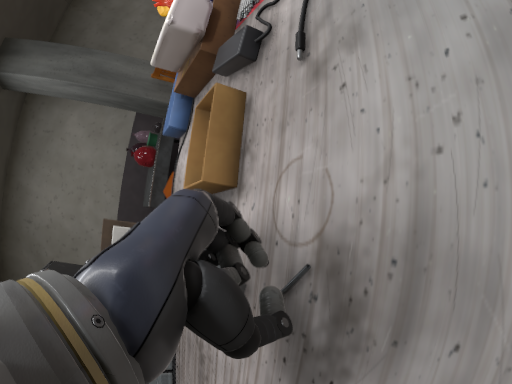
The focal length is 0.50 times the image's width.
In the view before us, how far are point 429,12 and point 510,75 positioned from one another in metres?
0.070

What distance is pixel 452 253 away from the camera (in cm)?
9.4

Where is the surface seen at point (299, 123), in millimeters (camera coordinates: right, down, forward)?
(38, -60, 216)

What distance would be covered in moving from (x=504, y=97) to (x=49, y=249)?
12.972 feet

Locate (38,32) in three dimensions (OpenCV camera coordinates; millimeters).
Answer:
(-2962, -2172, 2104)

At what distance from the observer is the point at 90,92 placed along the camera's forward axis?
210.4 cm

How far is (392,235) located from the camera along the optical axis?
126 mm

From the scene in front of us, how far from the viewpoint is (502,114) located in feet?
0.249

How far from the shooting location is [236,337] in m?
0.100

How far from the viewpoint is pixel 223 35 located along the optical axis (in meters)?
0.412

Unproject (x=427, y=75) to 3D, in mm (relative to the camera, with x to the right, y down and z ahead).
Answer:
(98, -67, 114)

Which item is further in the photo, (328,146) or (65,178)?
(65,178)

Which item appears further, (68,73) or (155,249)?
(68,73)

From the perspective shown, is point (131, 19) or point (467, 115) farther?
point (131, 19)

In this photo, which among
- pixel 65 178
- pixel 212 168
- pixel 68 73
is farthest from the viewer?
pixel 65 178

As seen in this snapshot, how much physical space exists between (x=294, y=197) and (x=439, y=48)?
15.4cm

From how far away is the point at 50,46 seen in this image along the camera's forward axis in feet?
5.615

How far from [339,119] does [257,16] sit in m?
0.274

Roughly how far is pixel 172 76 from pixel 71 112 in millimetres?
1873

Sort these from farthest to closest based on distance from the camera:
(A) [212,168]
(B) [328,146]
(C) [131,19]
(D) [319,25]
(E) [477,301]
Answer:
(C) [131,19] → (A) [212,168] → (D) [319,25] → (B) [328,146] → (E) [477,301]

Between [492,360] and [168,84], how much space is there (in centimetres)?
279.5

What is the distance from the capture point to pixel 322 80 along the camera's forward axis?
19.6 cm

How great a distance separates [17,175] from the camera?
2416 millimetres
